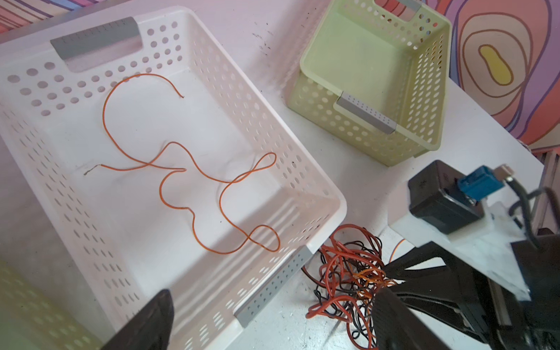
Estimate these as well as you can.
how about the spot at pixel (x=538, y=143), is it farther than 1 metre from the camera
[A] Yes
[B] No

[B]

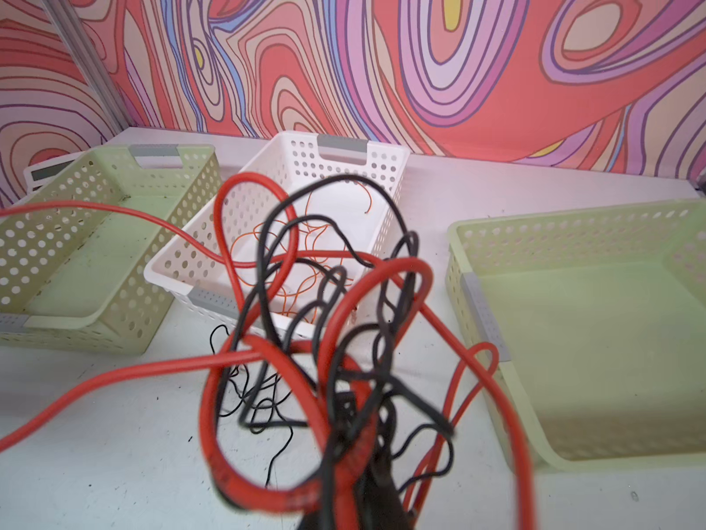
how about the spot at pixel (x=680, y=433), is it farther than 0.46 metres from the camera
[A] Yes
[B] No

[B]

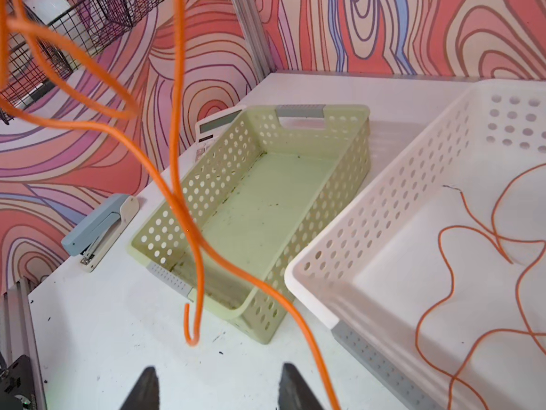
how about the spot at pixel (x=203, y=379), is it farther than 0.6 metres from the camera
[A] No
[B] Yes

[A]

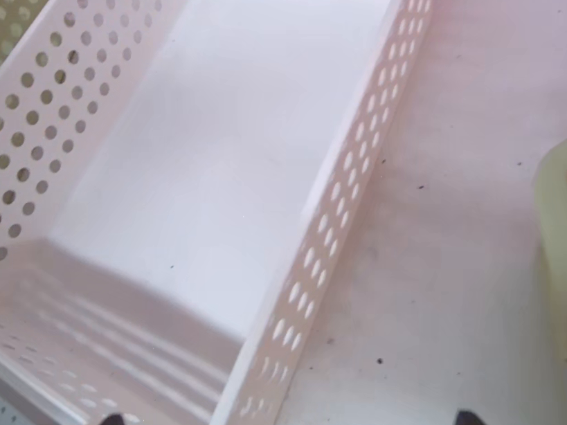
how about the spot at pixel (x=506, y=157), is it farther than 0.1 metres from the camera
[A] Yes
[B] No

[A]

